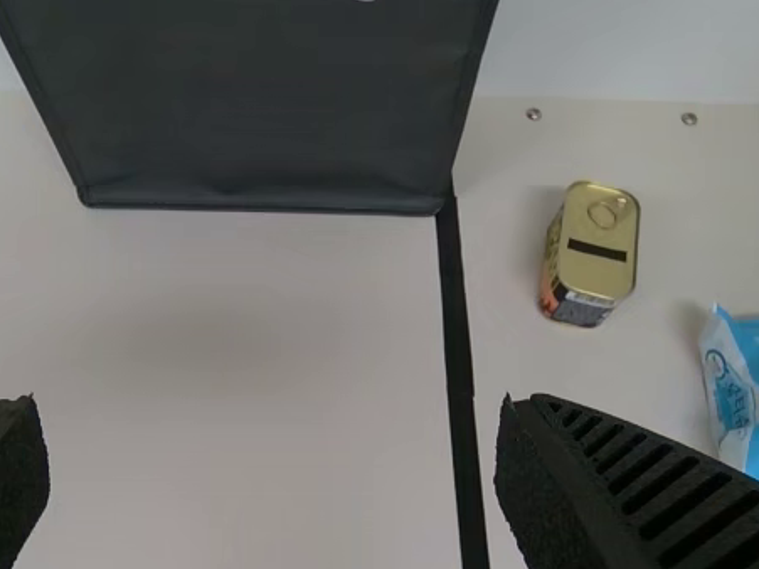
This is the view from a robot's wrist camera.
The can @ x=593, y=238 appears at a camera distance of 47.5 centimeters.
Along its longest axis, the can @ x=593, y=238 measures 10.7 centimeters.
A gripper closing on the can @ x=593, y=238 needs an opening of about 6.2 centimeters.
